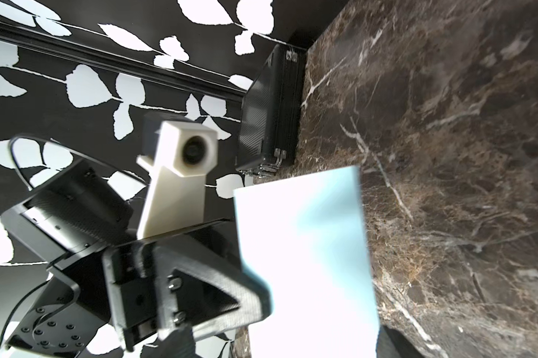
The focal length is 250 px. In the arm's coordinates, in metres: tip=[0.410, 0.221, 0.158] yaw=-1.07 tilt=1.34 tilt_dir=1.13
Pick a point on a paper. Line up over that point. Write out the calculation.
Paper: pixel (306, 260)
Going straight down, the gripper lands at: (518, 335)
Gap right in the image ≈ -0.010 m
Gap up in the image ≈ 0.032 m
Image right, in the arm's axes = (cos(yaw), sin(yaw)) = (cos(-1.07), sin(-1.07)) = (0.480, -0.877)
Image up, in the arm's axes = (-sin(yaw), cos(yaw)) = (0.877, 0.480)
Move = gap right × image right + gap up × image up = -0.010 × (0.480, -0.877) + 0.032 × (0.877, 0.480) = (0.023, 0.024) m
Target = tip + move = (0.410, 0.221) + (0.023, 0.024) = (0.433, 0.245) m
Length of the move = √(0.023² + 0.024²) = 0.033 m
Lined up before the move (within 0.02 m)? 0.033 ≥ 0.02, so no
